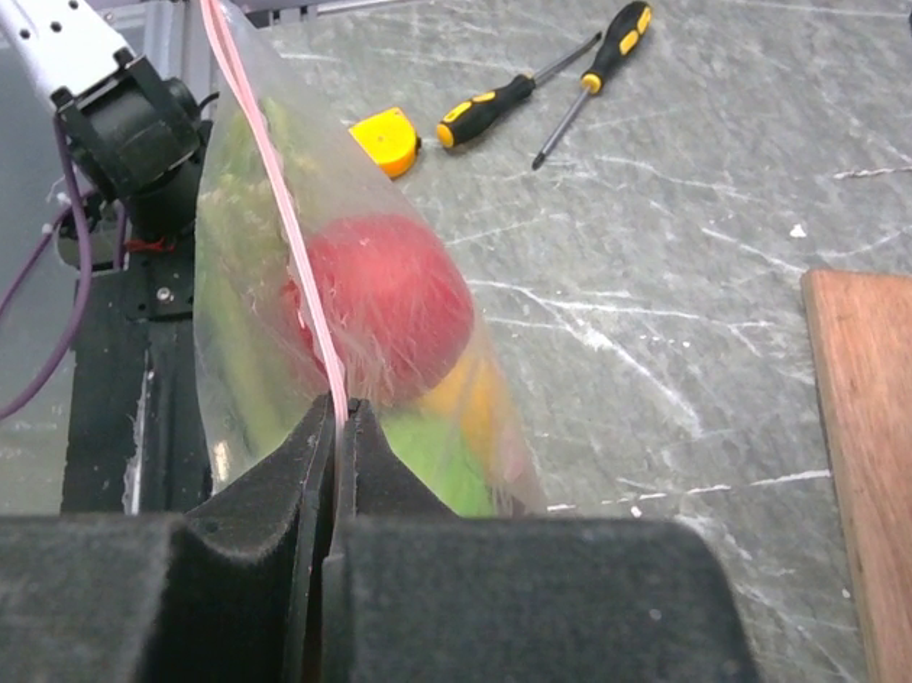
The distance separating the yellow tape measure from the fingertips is 42.2cm.
